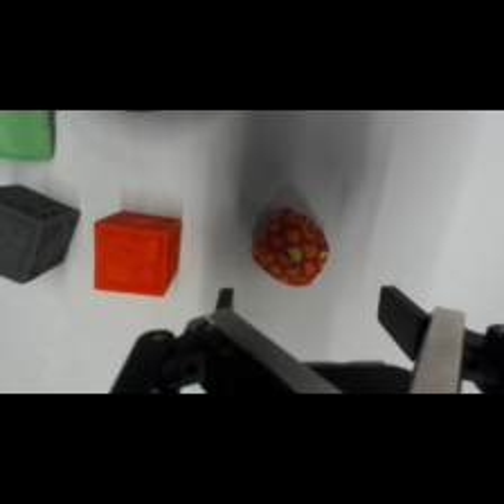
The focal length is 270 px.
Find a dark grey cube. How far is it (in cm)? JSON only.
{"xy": [37, 230], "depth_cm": 20.6}
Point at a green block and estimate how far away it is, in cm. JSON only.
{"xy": [28, 136], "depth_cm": 21.3}
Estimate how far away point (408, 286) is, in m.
0.287
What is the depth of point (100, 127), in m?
0.229
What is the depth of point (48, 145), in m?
0.225
